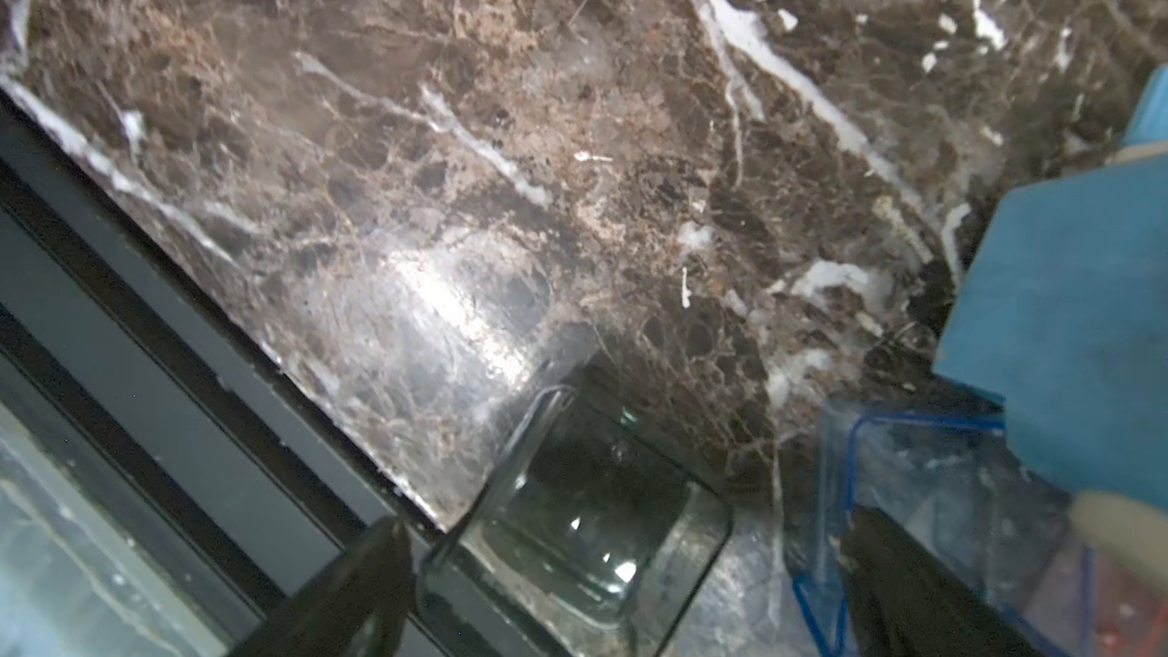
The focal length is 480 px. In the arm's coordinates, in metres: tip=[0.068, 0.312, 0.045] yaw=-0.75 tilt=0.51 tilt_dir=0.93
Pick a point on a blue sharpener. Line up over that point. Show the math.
Blue sharpener: pixel (1144, 316)
Going straight down, the gripper lands at: (641, 472)
Gap right in the picture ~ 0.082 m
Gap up in the picture ~ 0.044 m
Picture right, in the arm's axes = (cos(yaw), sin(yaw)) = (cos(-0.75), sin(-0.75)) = (0.732, -0.682)
Picture up, in the arm's axes = (-sin(yaw), cos(yaw)) = (0.682, 0.732)
Move = gap right * picture right + gap up * picture up = 0.082 * (0.732, -0.682) + 0.044 * (0.682, 0.732) = (0.090, -0.024) m
Goal = tip + move = (0.068, 0.312) + (0.090, -0.024) = (0.158, 0.288) m
Length of the move = sqrt(0.090**2 + (-0.024)**2) = 0.093 m
Already lined up (within 0.02 m)? 0.093 >= 0.02, so no
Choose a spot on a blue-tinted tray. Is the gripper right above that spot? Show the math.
Blue-tinted tray: pixel (931, 490)
Going straight down, the gripper lands at: (641, 472)
Gap right in the picture ~ 0.076 m
Gap up in the picture ~ -0.003 m
Picture right, in the arm's axes = (cos(yaw), sin(yaw)) = (cos(-0.75), sin(-0.75)) = (0.732, -0.682)
Picture up, in the arm's axes = (-sin(yaw), cos(yaw)) = (0.682, 0.732)
Move = gap right * picture right + gap up * picture up = 0.076 * (0.732, -0.682) + (-0.003) * (0.682, 0.732) = (0.054, -0.054) m
Goal = tip + move = (0.068, 0.312) + (0.054, -0.054) = (0.122, 0.258) m
Length of the move = sqrt(0.054**2 + (-0.054)**2) = 0.076 m
Lined up (within 0.02 m)? 0.076 >= 0.02, so no
